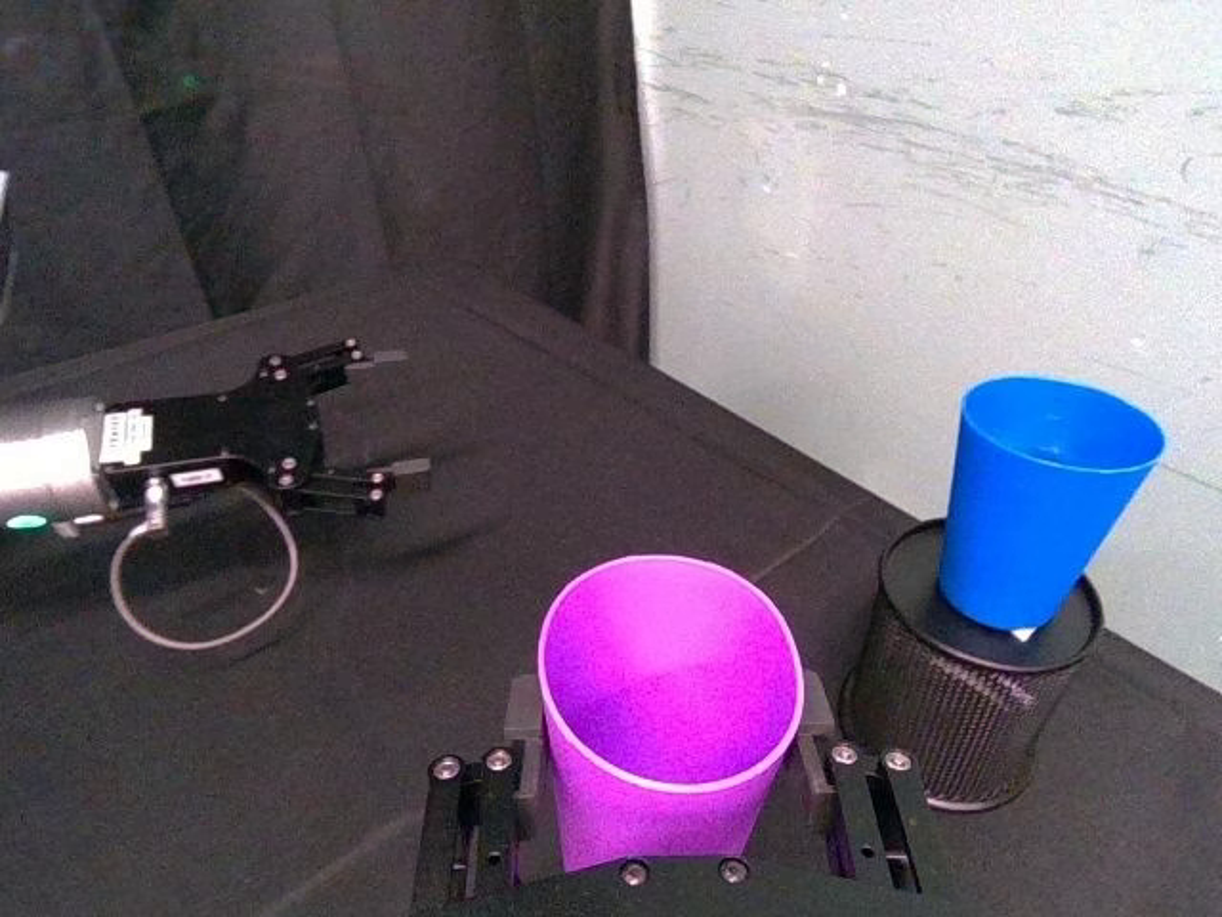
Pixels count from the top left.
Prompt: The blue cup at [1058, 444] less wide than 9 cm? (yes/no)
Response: Yes.

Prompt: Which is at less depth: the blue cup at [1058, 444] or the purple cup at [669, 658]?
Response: Going with the purple cup.

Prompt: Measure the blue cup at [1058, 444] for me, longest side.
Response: 9.3 cm, roughly.

